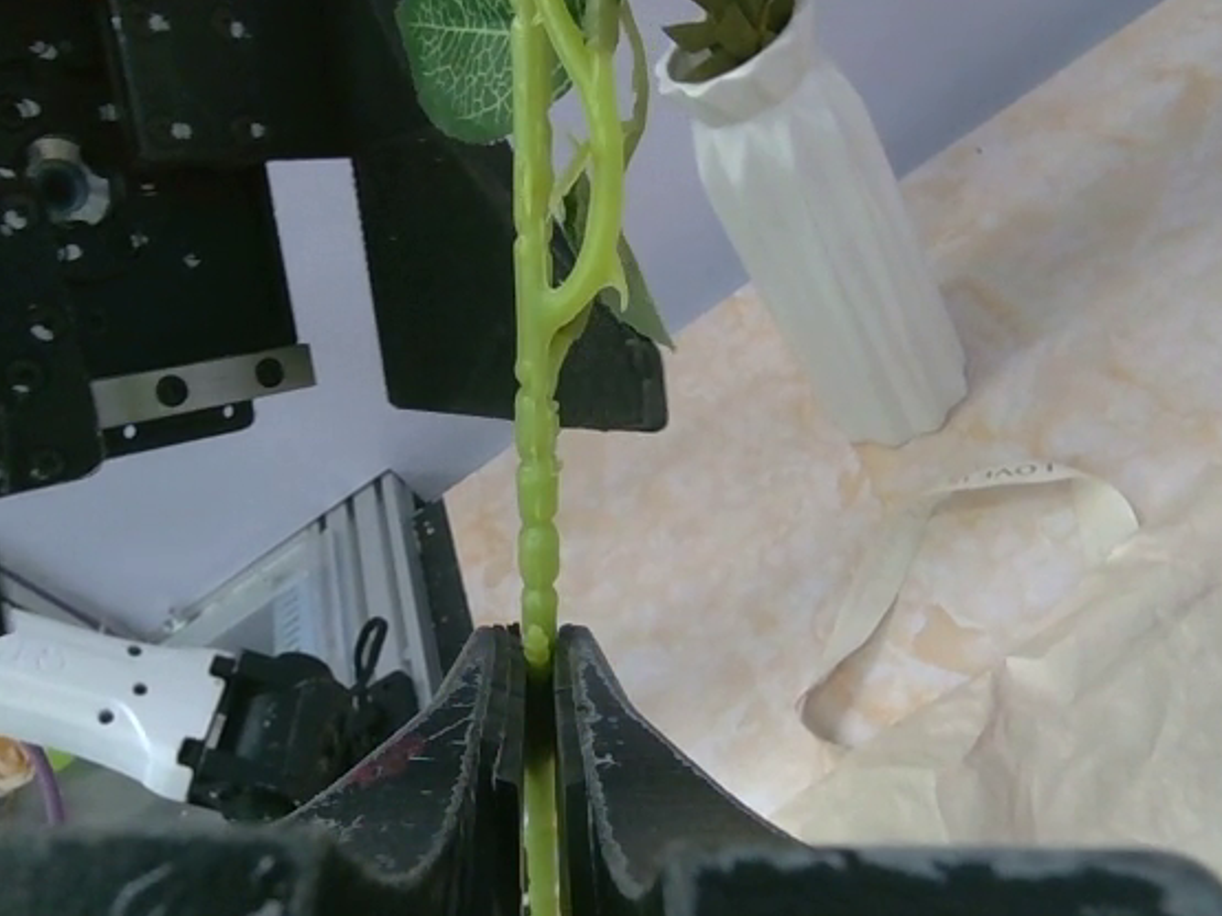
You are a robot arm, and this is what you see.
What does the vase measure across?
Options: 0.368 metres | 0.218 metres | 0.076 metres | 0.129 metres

0.076 metres

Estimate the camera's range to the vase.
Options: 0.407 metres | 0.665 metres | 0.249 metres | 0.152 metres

0.407 metres

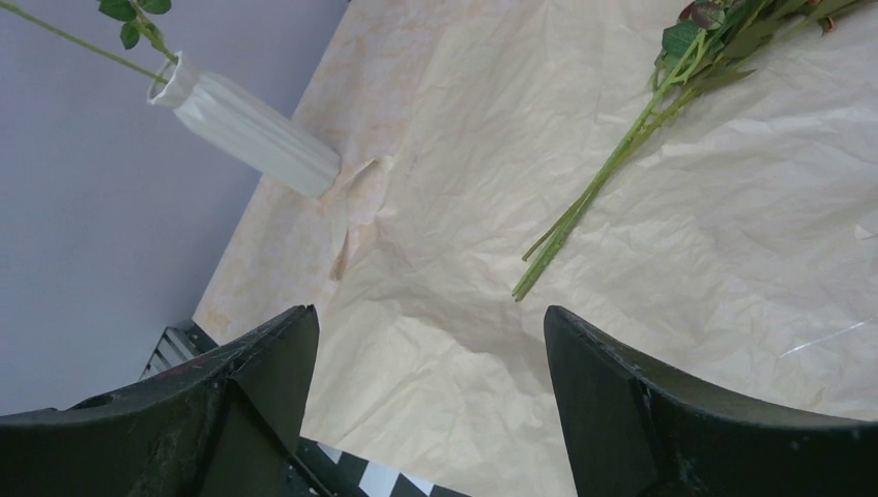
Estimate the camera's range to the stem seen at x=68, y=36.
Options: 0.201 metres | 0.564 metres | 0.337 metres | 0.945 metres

0.564 metres

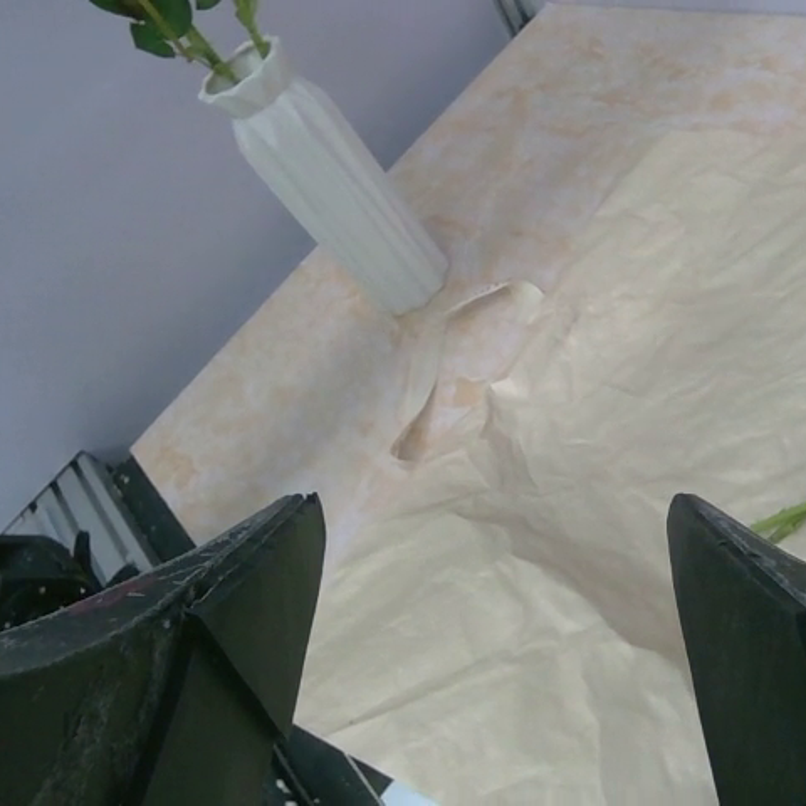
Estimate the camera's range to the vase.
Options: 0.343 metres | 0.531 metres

0.531 metres

